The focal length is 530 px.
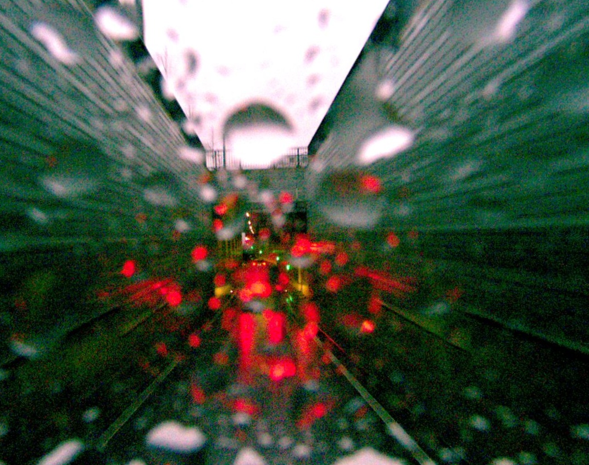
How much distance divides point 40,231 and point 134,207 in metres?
4.34

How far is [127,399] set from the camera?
646 centimetres

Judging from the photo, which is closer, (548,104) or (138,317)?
(548,104)

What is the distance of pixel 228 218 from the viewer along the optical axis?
3268 cm

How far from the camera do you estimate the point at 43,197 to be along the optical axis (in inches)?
220

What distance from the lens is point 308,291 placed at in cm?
2829

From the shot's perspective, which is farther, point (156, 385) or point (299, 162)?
point (299, 162)

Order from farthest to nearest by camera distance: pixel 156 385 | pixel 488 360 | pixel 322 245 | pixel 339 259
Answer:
pixel 322 245 → pixel 339 259 → pixel 156 385 → pixel 488 360

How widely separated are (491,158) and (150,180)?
7482 mm

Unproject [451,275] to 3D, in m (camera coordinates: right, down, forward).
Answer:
(2.08, 0.60, 7.36)

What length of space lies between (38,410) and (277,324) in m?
16.3

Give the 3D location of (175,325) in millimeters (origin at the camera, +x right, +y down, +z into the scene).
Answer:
(-3154, 2400, 13565)

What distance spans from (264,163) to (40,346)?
22.9 meters

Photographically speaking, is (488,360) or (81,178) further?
(81,178)

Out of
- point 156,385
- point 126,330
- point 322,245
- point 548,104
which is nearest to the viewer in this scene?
point 548,104

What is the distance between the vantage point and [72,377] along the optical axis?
600 cm

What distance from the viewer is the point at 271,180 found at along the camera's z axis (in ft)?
91.0

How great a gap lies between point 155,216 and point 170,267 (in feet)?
7.50

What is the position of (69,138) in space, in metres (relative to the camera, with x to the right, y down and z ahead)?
(-2.75, -1.12, 6.33)

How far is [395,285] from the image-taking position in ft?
33.5

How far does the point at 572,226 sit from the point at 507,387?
2.02m

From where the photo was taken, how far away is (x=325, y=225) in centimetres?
1995

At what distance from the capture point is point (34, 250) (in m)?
5.23
